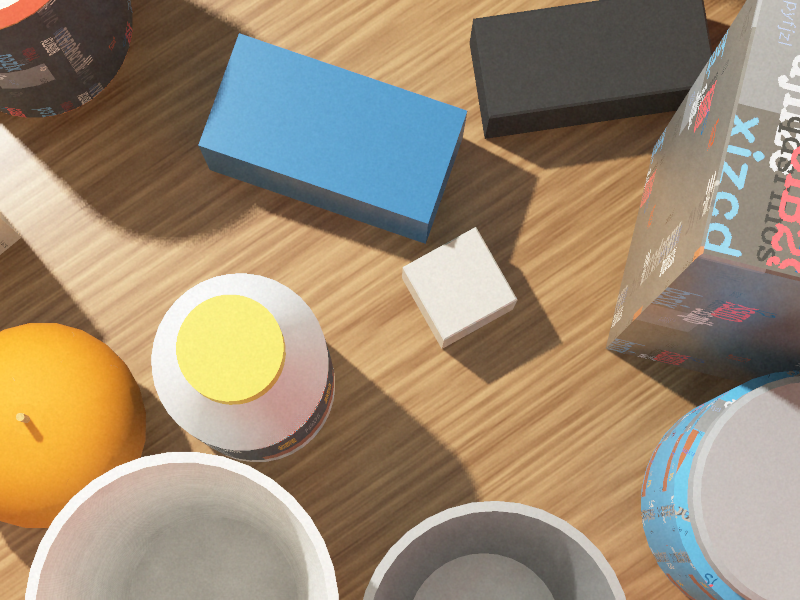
* **the cube located at (458, 287) real width (mm):** 29
* **the bottle located at (244, 367) real width (mm):** 51
* **sensor-to-bottle located at (244, 367) distance (mm):** 577
